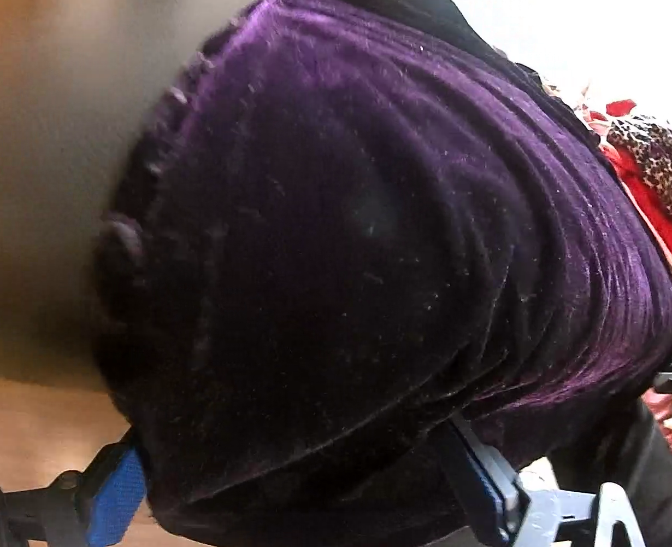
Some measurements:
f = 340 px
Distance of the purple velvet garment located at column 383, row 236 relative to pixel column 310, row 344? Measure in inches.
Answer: 1.1 inches
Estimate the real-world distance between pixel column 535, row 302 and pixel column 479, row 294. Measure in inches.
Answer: 1.1 inches
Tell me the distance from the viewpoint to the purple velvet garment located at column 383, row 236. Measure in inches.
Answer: 2.9 inches
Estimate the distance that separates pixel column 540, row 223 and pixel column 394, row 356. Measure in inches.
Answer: 2.5 inches
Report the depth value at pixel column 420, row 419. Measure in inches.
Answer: 3.4 inches
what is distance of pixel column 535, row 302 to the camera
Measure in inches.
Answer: 3.4 inches
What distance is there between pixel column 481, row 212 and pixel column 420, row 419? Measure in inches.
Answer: 2.3 inches
